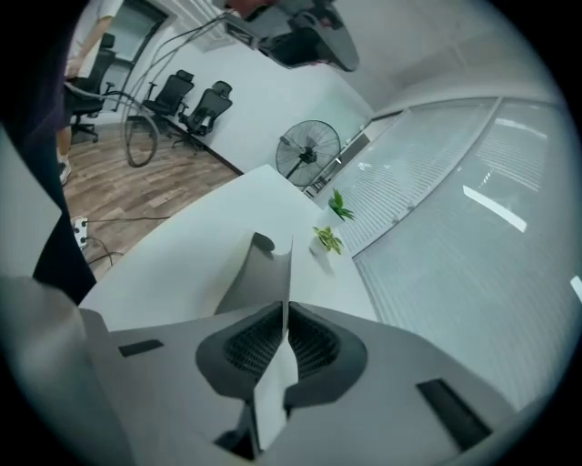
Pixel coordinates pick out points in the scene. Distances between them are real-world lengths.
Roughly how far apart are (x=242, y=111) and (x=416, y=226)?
9.761 feet

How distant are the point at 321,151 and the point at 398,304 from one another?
163.2 centimetres

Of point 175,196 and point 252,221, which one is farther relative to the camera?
point 175,196

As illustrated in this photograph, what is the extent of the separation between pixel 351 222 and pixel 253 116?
2529 mm

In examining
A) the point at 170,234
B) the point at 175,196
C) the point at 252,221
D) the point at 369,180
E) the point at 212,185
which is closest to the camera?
the point at 170,234

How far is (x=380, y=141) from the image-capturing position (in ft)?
3.654

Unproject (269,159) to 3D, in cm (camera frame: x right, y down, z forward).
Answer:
(-38.6, -132.4, 231.4)

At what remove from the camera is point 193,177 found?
169.8 centimetres

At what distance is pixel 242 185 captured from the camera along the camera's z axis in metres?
0.413

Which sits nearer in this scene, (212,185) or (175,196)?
(175,196)

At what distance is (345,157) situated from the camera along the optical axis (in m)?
2.080

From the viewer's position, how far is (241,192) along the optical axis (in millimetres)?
380

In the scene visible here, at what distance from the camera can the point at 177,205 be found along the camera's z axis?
4.115ft

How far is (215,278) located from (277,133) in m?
2.606

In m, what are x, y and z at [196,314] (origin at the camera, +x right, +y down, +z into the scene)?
(-0.109, 0.095, 0.127)

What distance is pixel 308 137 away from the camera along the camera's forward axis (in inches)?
56.46

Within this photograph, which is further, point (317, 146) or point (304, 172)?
point (304, 172)

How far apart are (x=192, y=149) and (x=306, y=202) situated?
2.877 metres

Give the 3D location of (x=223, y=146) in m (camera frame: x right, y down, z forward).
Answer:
(-1.331, -1.685, 2.294)

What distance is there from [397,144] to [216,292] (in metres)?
1.466

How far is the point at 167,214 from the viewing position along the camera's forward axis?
3.622ft

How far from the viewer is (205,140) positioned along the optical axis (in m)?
2.263

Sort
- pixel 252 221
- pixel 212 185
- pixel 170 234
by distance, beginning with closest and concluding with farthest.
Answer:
pixel 170 234, pixel 252 221, pixel 212 185
